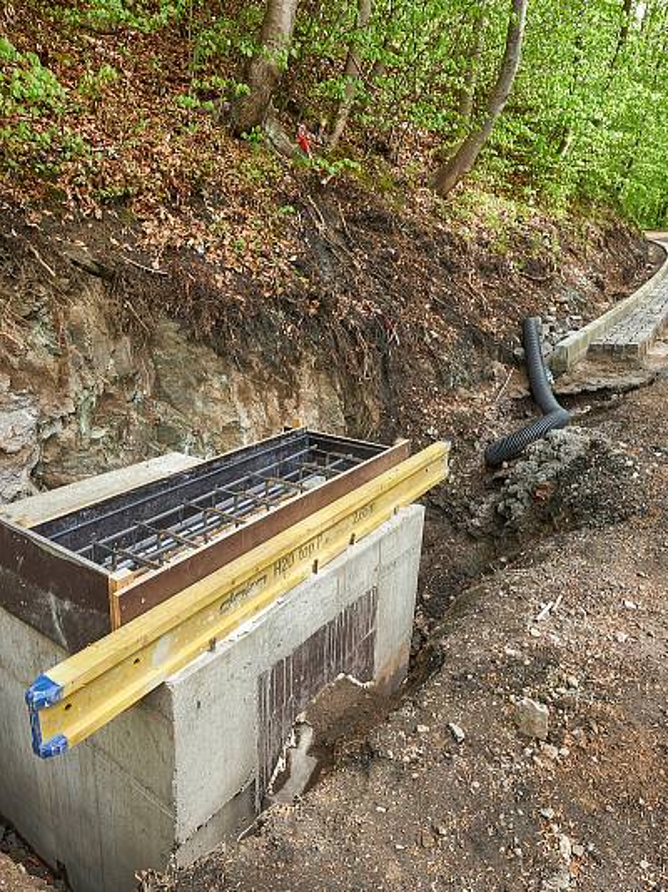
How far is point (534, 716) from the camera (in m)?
3.486
